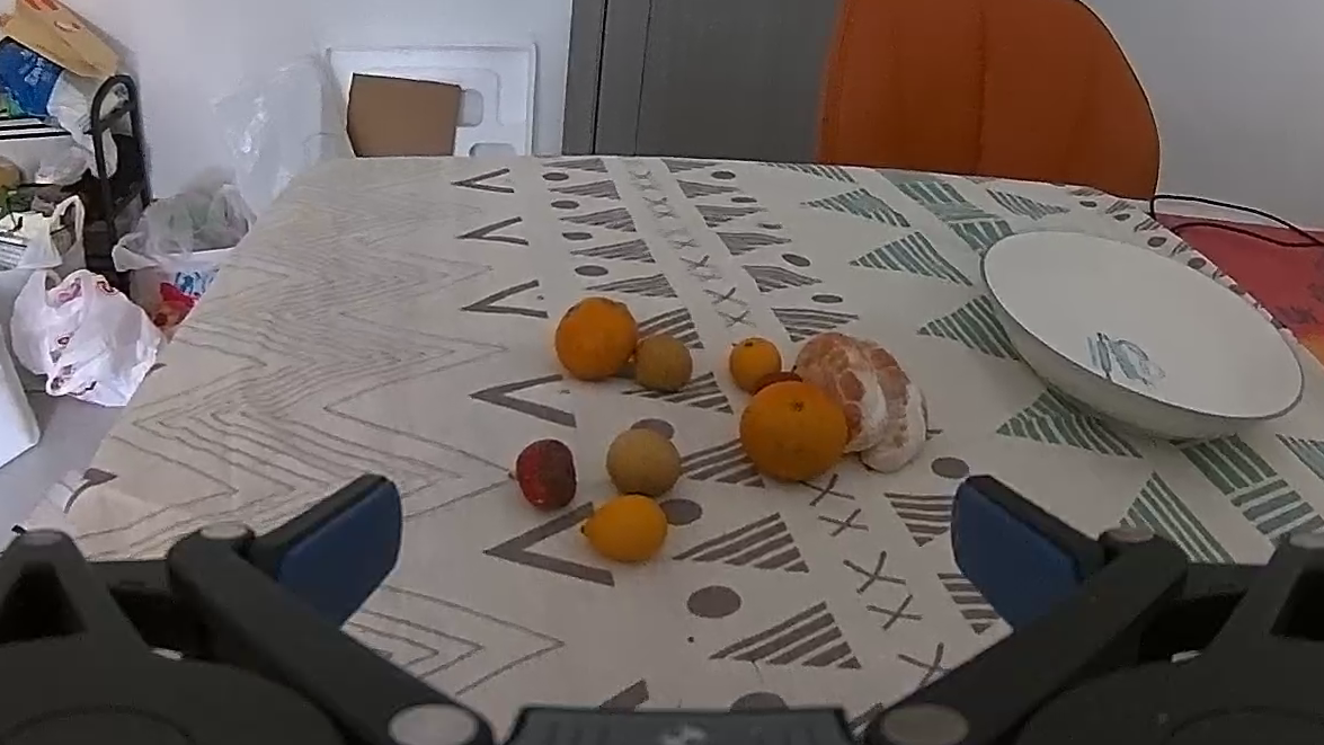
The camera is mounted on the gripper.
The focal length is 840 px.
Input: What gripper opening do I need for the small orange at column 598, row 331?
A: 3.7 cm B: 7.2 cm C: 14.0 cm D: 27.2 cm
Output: A
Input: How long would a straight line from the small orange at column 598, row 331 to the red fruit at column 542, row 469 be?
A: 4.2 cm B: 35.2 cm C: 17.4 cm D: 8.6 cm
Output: D
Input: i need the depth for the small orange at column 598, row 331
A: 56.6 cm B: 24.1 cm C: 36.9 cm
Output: C
